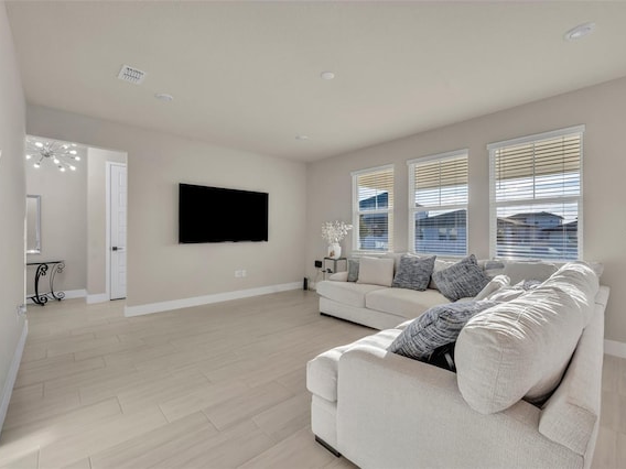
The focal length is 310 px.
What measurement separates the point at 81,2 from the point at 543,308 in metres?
3.09

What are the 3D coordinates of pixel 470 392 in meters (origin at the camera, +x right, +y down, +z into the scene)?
(0.52, 0.52, 1.03)

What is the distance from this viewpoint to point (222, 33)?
91.3 inches

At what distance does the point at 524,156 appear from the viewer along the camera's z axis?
143 inches

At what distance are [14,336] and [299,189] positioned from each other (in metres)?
4.73

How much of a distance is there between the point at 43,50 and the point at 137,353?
8.96 ft

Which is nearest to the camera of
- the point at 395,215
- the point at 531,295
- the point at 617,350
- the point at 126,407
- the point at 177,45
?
the point at 531,295

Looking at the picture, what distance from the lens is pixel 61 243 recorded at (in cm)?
548

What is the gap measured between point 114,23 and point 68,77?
3.81 feet

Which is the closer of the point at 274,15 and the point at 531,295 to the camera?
the point at 531,295

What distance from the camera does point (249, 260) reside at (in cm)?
564

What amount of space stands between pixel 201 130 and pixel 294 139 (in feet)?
4.54

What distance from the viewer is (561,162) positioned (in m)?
3.39

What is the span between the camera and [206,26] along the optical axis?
2.25 metres

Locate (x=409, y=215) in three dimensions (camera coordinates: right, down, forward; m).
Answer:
(1.46, -0.29, 4.72)

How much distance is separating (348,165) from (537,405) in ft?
16.1

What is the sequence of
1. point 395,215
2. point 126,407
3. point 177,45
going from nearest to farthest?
point 126,407 < point 177,45 < point 395,215

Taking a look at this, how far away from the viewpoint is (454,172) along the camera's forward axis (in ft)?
14.0

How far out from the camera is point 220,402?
2.15 metres

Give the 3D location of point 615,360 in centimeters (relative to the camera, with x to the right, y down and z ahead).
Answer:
(282, 117, 289)

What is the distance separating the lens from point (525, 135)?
3590 millimetres

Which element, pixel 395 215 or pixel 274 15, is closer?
pixel 274 15

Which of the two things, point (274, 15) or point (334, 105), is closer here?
point (274, 15)
